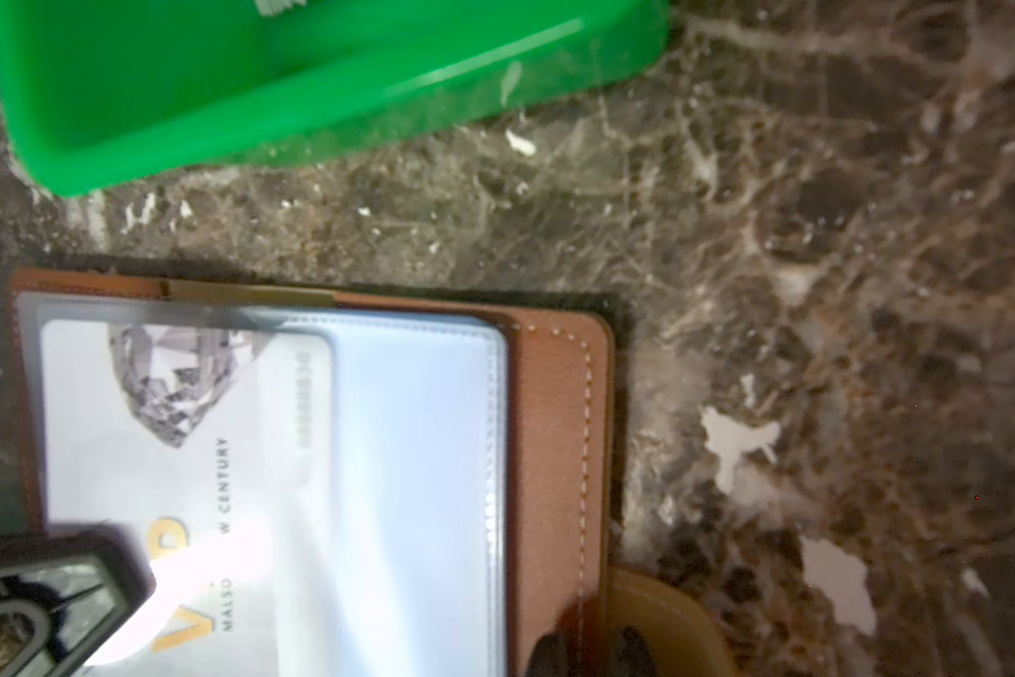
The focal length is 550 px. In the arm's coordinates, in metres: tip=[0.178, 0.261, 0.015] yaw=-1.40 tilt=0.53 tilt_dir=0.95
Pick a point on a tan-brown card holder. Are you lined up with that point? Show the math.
Tan-brown card holder: at (563, 433)
Going straight down, the gripper lands at: (591, 641)
Offset right in the picture ≈ -0.003 m
Offset up in the picture ≈ 0.037 m
Picture right, in the arm's axes = (cos(yaw), sin(yaw)) = (cos(-1.40), sin(-1.40)) = (0.170, -0.985)
Picture up, in the arm's axes = (-sin(yaw), cos(yaw)) = (0.985, 0.170)
Move = offset right × picture right + offset up × picture up = -0.003 × (0.170, -0.985) + 0.037 × (0.985, 0.170) = (0.036, 0.009) m
New position = tip + move = (0.178, 0.261) + (0.036, 0.009) = (0.214, 0.270) m
Length of the move = √(0.036² + 0.009²) = 0.037 m
Lined up (within 0.02 m)? 0.037 ≥ 0.02, so no
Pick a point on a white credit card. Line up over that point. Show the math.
White credit card: at (164, 502)
Going straight down, the gripper lands at: (591, 641)
Offset right in the picture ≈ -0.086 m
Offset up in the picture ≈ 0.020 m
Picture right, in the arm's axes = (cos(yaw), sin(yaw)) = (cos(-1.40), sin(-1.40)) = (0.170, -0.985)
Picture up, in the arm's axes = (-sin(yaw), cos(yaw)) = (0.985, 0.170)
Move = offset right × picture right + offset up × picture up = -0.086 × (0.170, -0.985) + 0.020 × (0.985, 0.170) = (0.005, 0.088) m
New position = tip + move = (0.178, 0.261) + (0.005, 0.088) = (0.183, 0.349) m
Length of the move = √(0.005² + 0.088²) = 0.088 m
Lined up before moving (within 0.02 m)? 0.088 ≥ 0.02, so no
